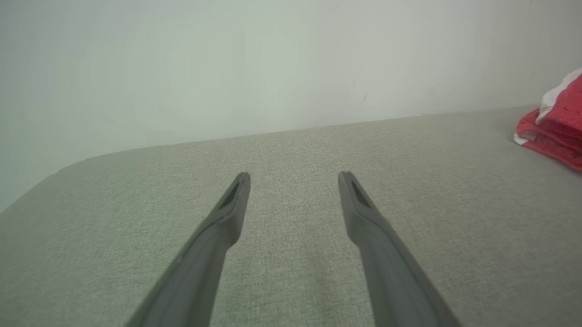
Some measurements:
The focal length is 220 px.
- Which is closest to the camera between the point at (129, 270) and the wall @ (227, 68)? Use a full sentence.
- Of the two, the point at (129, 270) and the wall @ (227, 68), the one nearest the camera is the point at (129, 270).
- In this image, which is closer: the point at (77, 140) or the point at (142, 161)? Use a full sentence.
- Looking at the point at (77, 140) and the point at (142, 161), what sits nearer the lens is the point at (142, 161).
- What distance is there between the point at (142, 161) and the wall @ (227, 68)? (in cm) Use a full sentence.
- In the real scene, the point at (142, 161) and the wall @ (227, 68) are separated by 26.1cm, point to point.
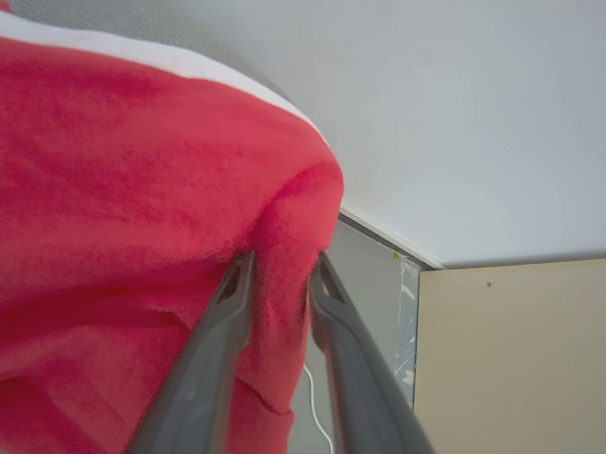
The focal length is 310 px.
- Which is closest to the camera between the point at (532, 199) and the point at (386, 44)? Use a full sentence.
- Of the two, the point at (532, 199) and the point at (386, 44), the one nearest the camera is the point at (386, 44).
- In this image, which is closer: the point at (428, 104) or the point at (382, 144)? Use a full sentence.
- Looking at the point at (428, 104) and the point at (382, 144), what sits nearer the lens is the point at (428, 104).
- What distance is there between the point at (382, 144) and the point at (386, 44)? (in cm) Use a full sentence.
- In the real scene, the point at (382, 144) and the point at (386, 44) are separated by 15.3cm, point to point.
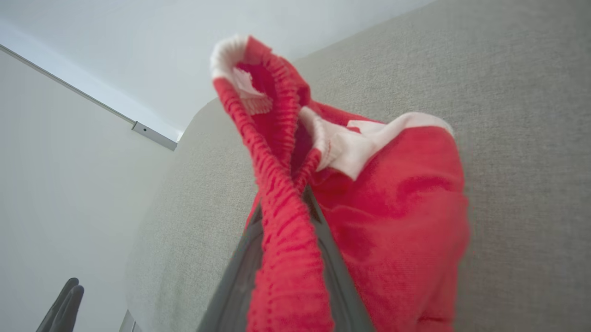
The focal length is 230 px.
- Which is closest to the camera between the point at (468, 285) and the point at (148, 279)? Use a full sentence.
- Of the two, the point at (468, 285) and the point at (148, 279), the one nearest the camera is the point at (468, 285).
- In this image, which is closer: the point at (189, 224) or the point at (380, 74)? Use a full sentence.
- Looking at the point at (189, 224) and the point at (380, 74), what sits nearer the lens is the point at (380, 74).
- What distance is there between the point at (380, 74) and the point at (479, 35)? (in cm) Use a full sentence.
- In the real scene, the point at (380, 74) and the point at (479, 35) are separated by 8.6cm, point to point.
